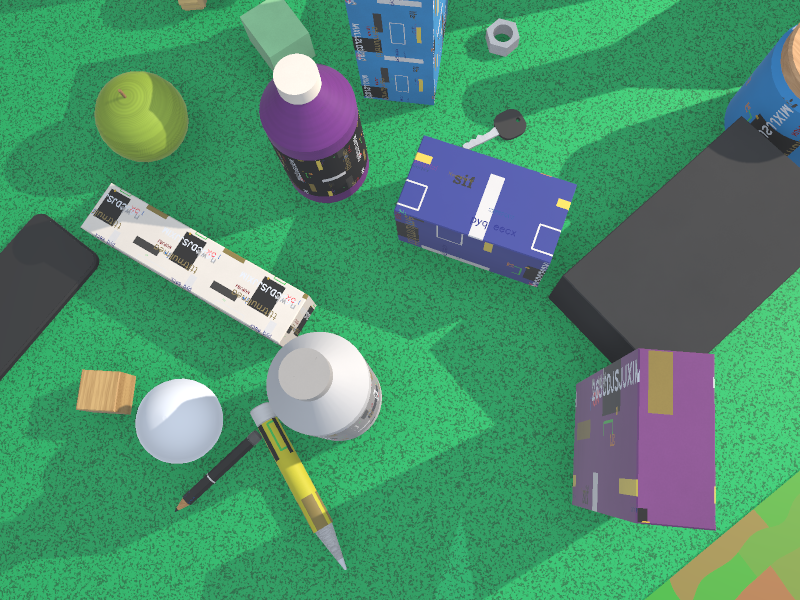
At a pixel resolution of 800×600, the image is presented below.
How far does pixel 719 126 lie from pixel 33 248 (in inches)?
22.98

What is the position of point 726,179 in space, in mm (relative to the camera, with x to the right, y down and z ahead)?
(237, -87, 518)

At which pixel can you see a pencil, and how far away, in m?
(219, 470), 0.548 m

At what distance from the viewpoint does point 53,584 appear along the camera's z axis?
0.54m

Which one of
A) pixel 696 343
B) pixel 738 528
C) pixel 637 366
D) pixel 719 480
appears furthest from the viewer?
pixel 738 528

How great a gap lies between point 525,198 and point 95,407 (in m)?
0.36

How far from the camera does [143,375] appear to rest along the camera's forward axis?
57.7 cm

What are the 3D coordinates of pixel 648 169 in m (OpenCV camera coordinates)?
(0.207, -0.109, 0.595)

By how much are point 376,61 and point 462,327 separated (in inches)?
8.69

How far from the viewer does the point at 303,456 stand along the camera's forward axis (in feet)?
1.82

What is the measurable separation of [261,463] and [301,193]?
22.3cm

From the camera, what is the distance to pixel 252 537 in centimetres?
54.5

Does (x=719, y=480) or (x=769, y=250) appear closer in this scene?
(x=769, y=250)

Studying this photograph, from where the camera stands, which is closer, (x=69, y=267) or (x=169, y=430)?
(x=169, y=430)

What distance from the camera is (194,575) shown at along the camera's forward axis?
21.28 inches

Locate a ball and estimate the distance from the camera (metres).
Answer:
(179, 421), 0.506 metres

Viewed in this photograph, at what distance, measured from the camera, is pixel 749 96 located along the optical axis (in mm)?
546

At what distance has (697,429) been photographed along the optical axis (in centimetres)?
37.4

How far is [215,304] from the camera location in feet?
1.80
